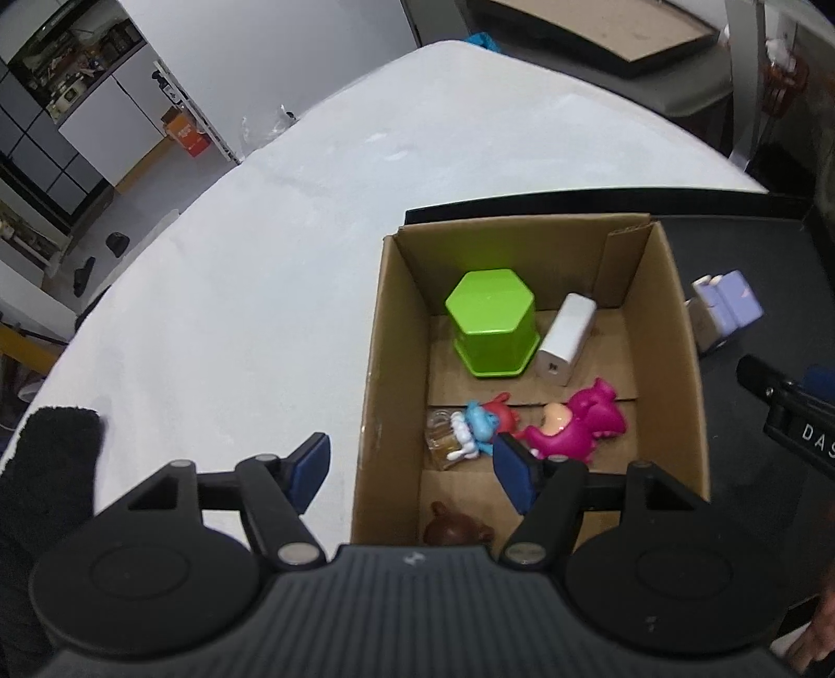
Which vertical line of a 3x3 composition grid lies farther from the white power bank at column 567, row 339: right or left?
Left
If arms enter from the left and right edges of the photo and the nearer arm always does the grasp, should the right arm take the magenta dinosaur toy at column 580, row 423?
Yes
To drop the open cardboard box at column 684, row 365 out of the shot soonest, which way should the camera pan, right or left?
Left
